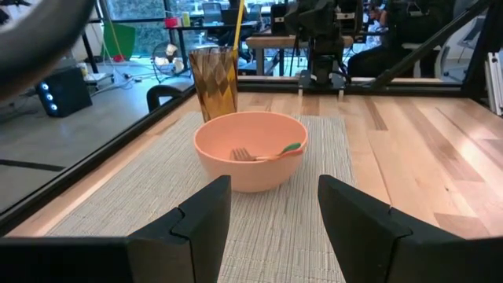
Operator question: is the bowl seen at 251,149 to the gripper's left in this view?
yes

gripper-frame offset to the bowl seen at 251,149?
left: 1.5 cm, down: 8.9 cm, forward: 27.3 cm

